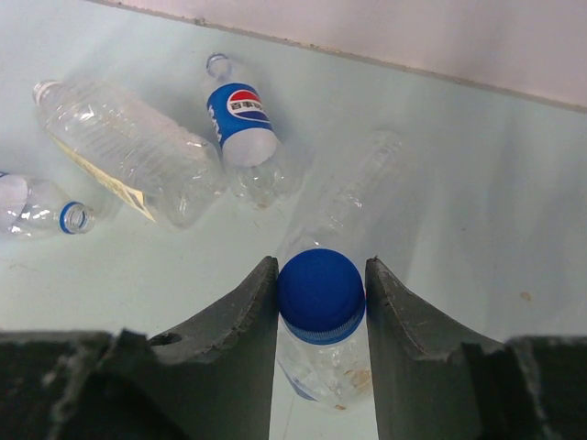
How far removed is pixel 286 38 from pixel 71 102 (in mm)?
308

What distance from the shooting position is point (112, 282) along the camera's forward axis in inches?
15.14

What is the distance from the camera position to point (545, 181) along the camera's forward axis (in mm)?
421

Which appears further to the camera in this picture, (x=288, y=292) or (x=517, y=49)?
(x=517, y=49)

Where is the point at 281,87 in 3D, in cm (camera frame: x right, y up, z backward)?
(-1.5, 17.1, -51.2)

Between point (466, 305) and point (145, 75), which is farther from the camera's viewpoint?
point (145, 75)

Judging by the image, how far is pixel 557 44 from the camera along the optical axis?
0.440 m

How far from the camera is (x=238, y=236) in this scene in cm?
40.3

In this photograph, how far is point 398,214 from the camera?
408 millimetres

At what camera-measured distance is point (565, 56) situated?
446 mm

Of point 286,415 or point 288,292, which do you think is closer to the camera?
point 288,292

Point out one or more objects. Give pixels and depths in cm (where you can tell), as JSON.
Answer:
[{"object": "clear bottle", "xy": [332, 362]}, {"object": "blue bottle cap", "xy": [321, 291], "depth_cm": 12.5}]

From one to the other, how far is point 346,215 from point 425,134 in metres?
0.168

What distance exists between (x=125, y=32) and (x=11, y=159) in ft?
0.798

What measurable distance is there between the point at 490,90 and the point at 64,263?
1.758 feet

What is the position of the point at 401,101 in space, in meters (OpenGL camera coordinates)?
(0.136, 0.150, -0.489)

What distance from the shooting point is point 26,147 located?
1.563 ft

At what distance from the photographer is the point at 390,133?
1.512 ft
